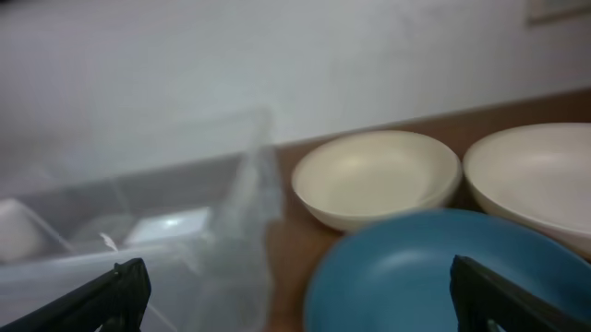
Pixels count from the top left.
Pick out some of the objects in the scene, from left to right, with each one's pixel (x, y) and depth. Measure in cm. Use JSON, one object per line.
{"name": "clear plastic container", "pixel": [197, 201], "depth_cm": 49.5}
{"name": "white bowl", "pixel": [352, 183], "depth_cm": 44.7}
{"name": "blue bowl", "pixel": [393, 275], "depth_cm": 27.8}
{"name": "white bowl", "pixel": [538, 176], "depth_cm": 35.6}

